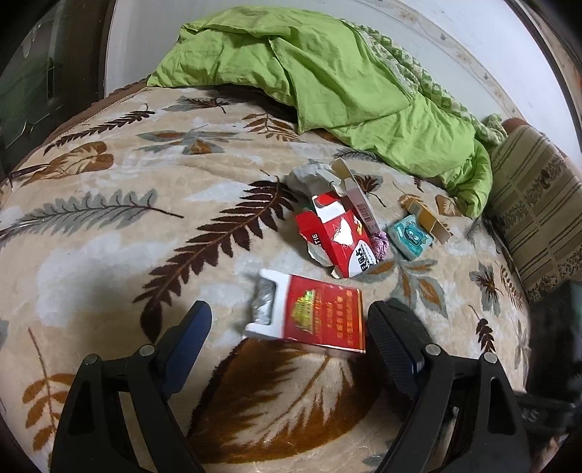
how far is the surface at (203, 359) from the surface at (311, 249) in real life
13.4 cm
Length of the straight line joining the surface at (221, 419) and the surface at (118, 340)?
8.6 cm
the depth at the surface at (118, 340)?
10.7 cm
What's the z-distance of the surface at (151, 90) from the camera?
38.4 cm
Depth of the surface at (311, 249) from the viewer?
20.9 cm
